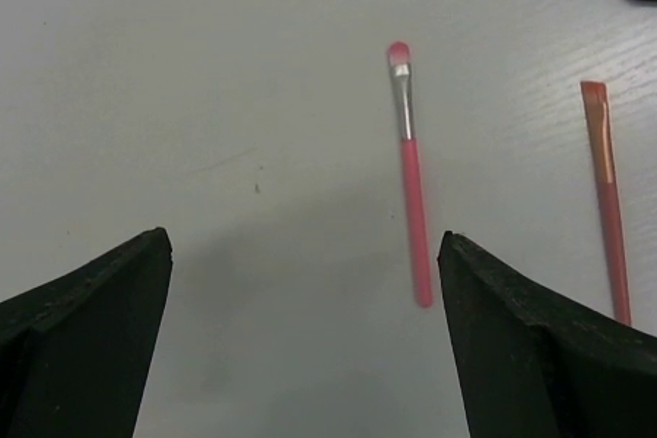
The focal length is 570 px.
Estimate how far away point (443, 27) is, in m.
0.22
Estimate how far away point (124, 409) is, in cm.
11.9
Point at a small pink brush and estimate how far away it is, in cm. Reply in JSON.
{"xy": [400, 57], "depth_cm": 22.8}
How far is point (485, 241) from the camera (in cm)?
22.2
